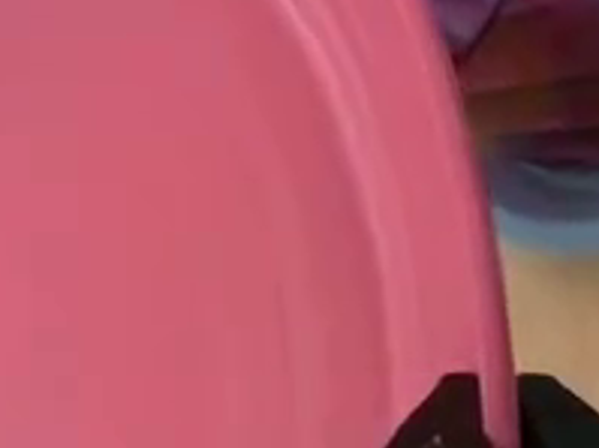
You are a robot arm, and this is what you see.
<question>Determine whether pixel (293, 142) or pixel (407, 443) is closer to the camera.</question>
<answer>pixel (407, 443)</answer>
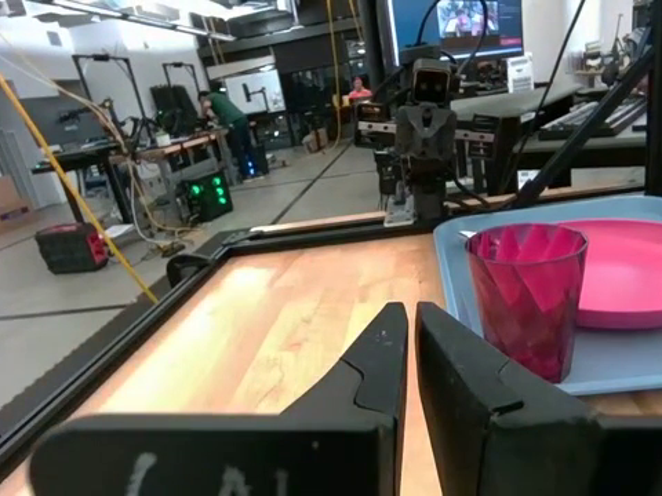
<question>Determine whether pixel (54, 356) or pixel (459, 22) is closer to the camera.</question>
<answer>pixel (459, 22)</answer>
